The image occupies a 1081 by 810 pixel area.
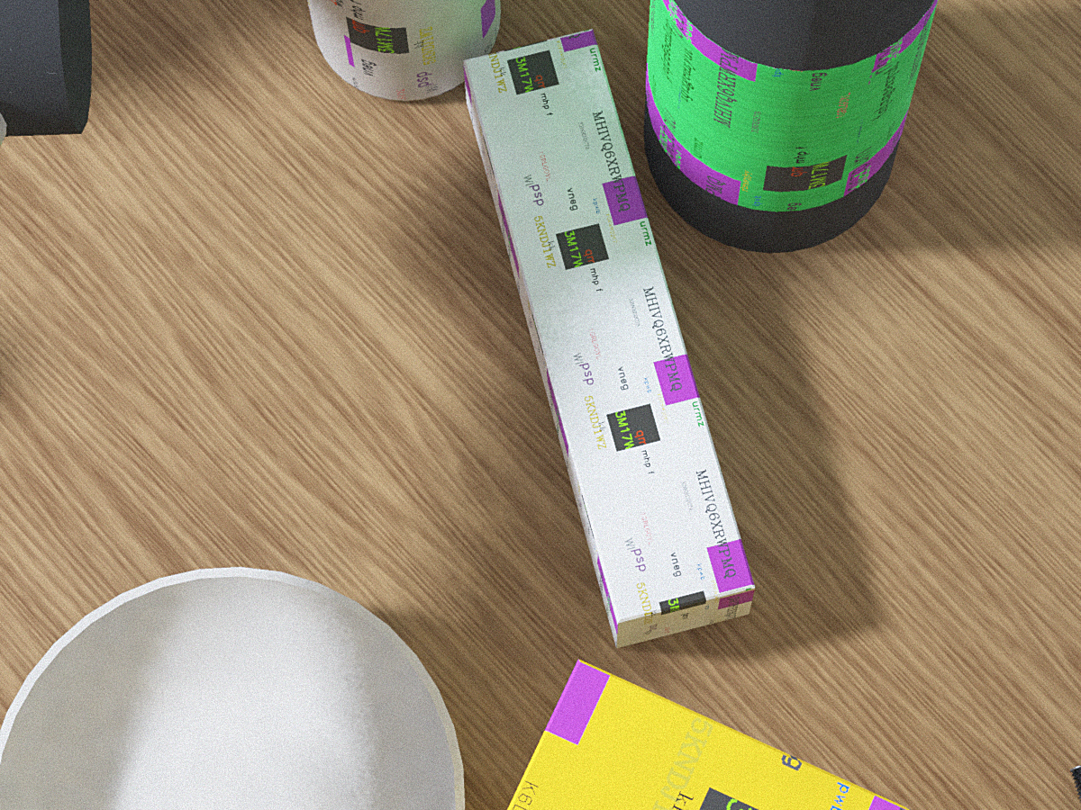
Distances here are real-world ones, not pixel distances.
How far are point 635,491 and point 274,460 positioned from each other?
0.421 ft

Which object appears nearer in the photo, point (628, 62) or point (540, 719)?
point (540, 719)

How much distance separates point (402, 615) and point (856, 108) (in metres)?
0.227

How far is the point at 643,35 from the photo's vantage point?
1.050 meters

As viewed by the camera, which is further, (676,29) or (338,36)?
(338,36)

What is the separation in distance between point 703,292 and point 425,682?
17.4cm

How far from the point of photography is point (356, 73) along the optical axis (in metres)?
1.027

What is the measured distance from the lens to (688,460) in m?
0.964

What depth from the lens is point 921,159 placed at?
3.395ft

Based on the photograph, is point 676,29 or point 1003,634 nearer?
point 676,29

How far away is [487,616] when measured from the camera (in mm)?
988

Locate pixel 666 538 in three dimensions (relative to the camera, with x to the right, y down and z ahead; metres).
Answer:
(0.040, 0.043, 0.956)

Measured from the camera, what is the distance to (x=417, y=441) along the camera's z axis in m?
1.007

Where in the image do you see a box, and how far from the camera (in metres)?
(607, 340), 0.976 metres

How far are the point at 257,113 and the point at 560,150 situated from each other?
11.7 cm

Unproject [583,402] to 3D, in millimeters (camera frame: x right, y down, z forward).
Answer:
(14, -1, 970)

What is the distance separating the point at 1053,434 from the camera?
100.5cm

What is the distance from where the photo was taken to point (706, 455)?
3.164 ft
